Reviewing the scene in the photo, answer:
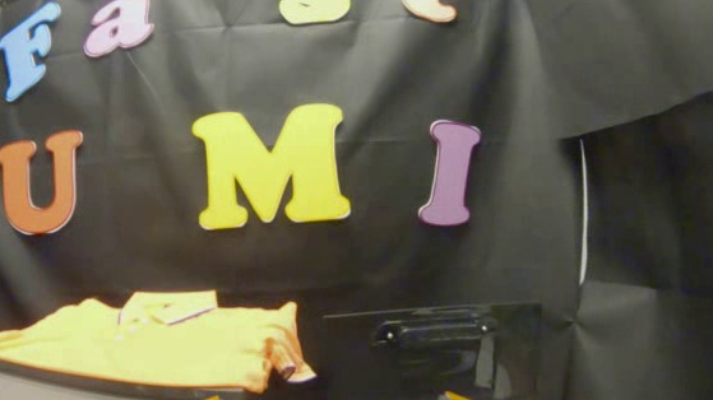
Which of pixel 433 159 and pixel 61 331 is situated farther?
pixel 433 159

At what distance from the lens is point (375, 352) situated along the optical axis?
0.606 meters

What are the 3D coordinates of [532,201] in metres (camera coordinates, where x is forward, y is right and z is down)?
(1.000, 0.456, -0.004)

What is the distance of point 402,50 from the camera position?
100.9 centimetres

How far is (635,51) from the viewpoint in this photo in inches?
25.97

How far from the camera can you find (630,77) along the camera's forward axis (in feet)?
2.282

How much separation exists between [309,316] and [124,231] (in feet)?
1.781

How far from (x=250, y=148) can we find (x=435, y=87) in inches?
19.94

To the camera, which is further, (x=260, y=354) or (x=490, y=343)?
(x=490, y=343)

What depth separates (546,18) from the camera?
956mm

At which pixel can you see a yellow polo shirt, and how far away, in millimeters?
(149, 345), 413 millimeters

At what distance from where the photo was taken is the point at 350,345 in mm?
606

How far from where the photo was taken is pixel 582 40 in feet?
2.735

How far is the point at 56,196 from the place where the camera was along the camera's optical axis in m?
0.906

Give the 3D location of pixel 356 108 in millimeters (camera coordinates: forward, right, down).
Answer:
(998, 1, -260)

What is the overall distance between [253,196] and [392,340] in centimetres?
53.8

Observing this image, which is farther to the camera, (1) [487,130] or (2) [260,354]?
(1) [487,130]

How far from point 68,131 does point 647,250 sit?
1495 mm
